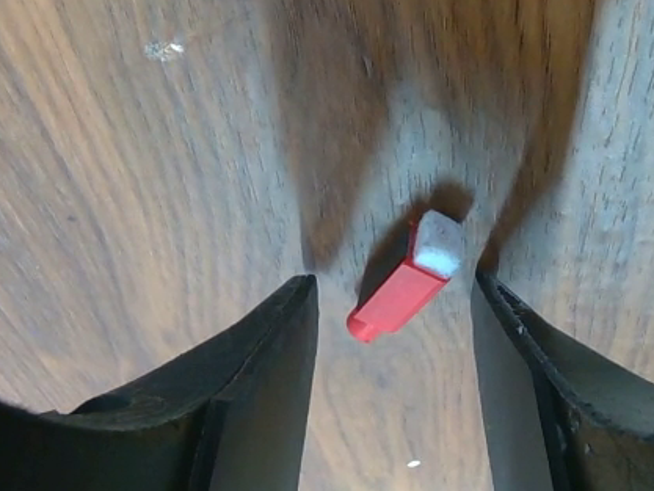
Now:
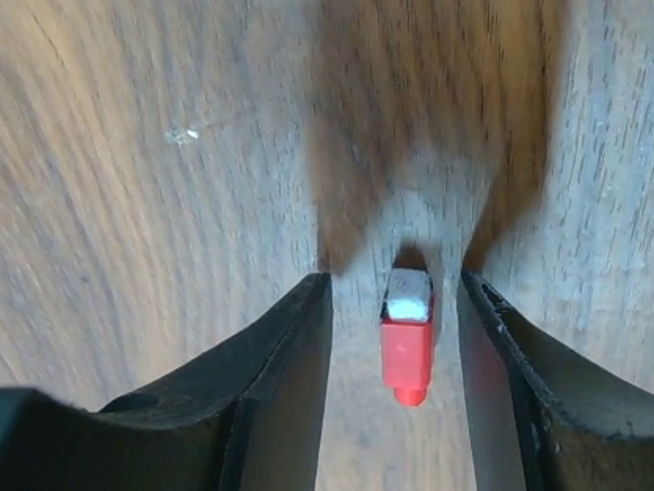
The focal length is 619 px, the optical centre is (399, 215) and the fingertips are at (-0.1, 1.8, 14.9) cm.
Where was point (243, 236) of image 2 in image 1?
[242, 166]
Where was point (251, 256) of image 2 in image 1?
[252, 189]
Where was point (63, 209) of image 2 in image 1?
[38, 140]
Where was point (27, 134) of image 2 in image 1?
out of view
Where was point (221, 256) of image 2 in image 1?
[219, 190]
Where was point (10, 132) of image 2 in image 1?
out of view
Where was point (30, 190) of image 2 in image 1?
out of view
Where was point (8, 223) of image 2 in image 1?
out of view
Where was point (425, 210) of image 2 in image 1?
[449, 132]
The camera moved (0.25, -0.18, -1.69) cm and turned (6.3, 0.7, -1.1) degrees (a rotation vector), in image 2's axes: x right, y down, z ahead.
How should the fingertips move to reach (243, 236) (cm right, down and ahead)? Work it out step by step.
Match in image 1: (242, 166)
Lens distortion: small
Without the rotation = (242, 166) rotated by (-6.3, -0.7, 1.1) degrees = (235, 231)
Parallax in x = 235 - 243 = -8 px, too small to triangulate
Depth ≈ 15.0 cm
Right of the camera = (x - centre x) · depth / focal length = (243 - 399) · 15.0 / 619 = -3.8 cm
Down from the camera = (y - centre y) · depth / focal length = (236 - 215) · 15.0 / 619 = 0.5 cm
Offset = (right, down, depth) - fingertips = (-3.8, 0.5, 15.0) - (-0.1, 1.8, 14.9) = (-3.7, -1.3, 0.1) cm
Between the fingers? maybe
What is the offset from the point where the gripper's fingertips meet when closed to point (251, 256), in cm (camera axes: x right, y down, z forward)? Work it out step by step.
Match in image 1: (252, 189)
Lens distortion: small
Without the rotation = (252, 189) rotated by (-6.3, -0.7, 1.1) degrees = (244, 254)
Parallax in x = 244 - 251 = -7 px, too small to triangulate
Depth ≈ 15.3 cm
Right of the camera = (x - centre x) · depth / focal length = (251 - 399) · 15.3 / 619 = -3.7 cm
Down from the camera = (y - centre y) · depth / focal length = (256 - 215) · 15.3 / 619 = 1.0 cm
Offset = (right, down, depth) - fingertips = (-3.7, 1.0, 15.3) - (-0.1, 1.8, 14.9) = (-3.6, -0.8, 0.4) cm
Between the fingers? maybe
